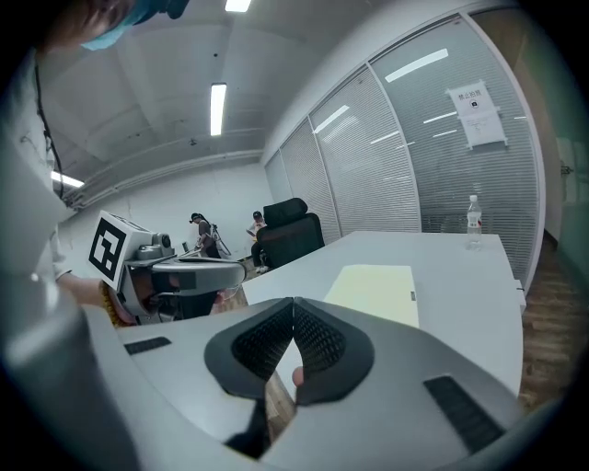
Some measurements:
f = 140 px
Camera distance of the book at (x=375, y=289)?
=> 0.336 meters.
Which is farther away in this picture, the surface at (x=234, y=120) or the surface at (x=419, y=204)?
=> That would be the surface at (x=234, y=120).
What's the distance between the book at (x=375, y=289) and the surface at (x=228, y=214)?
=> Just about 3.781 meters.
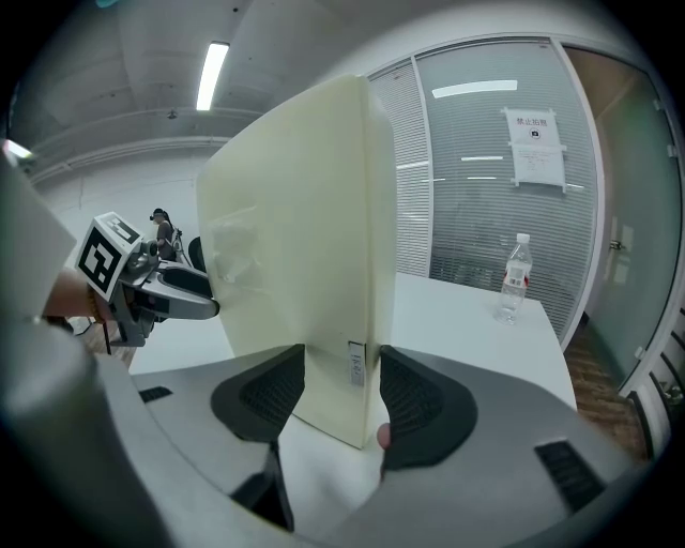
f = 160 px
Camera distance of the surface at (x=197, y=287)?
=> 0.195 meters.
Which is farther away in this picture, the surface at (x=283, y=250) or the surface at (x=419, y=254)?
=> That would be the surface at (x=419, y=254).
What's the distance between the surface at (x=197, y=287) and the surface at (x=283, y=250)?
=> Just about 0.205 meters.
